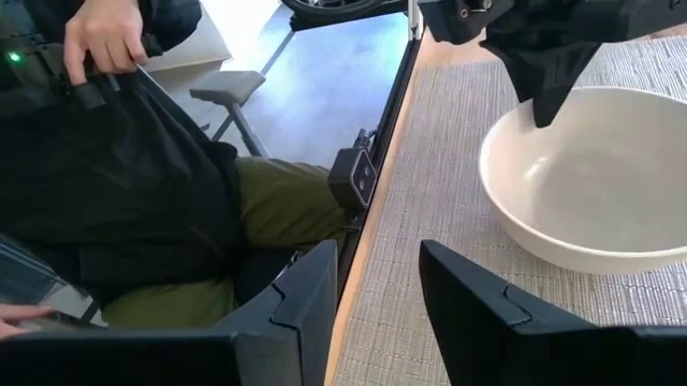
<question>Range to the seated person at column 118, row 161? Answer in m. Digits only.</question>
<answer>0.439</answer>
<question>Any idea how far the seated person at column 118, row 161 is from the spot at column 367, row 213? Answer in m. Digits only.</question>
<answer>0.329</answer>
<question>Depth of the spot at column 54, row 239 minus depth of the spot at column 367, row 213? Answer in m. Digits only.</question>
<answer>0.070</answer>
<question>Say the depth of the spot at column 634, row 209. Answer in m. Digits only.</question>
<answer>0.257</answer>
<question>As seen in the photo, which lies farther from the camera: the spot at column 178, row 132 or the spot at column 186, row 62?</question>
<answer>spot at column 186, row 62</answer>
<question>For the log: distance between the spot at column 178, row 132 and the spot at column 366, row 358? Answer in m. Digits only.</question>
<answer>0.423</answer>
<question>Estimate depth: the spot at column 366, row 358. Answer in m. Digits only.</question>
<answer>0.262</answer>
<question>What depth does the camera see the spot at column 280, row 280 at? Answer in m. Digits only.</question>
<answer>0.076</answer>
